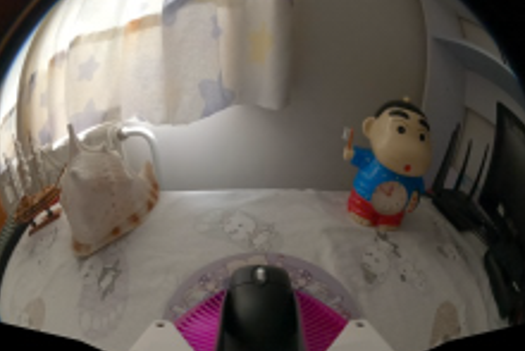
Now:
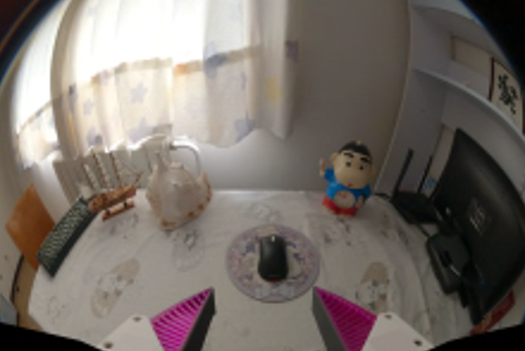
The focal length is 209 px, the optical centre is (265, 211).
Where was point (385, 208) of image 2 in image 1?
[431, 213]
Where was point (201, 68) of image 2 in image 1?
[160, 21]
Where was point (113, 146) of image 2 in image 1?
[60, 141]
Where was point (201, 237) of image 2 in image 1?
[124, 276]
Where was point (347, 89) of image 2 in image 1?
[361, 52]
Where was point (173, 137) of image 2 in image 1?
[122, 122]
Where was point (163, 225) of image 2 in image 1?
[75, 248]
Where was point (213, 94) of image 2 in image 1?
[169, 45]
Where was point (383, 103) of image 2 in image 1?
[405, 75]
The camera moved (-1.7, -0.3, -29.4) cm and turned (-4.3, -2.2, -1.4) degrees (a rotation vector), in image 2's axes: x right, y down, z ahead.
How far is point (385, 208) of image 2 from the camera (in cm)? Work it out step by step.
In image 1: (431, 213)
Lens distortion: too large to triangulate
Depth by eye: about 66.6 cm
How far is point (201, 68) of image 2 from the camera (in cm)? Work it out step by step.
In image 1: (160, 21)
Lens distortion: too large to triangulate
Depth by eye: about 52.8 cm
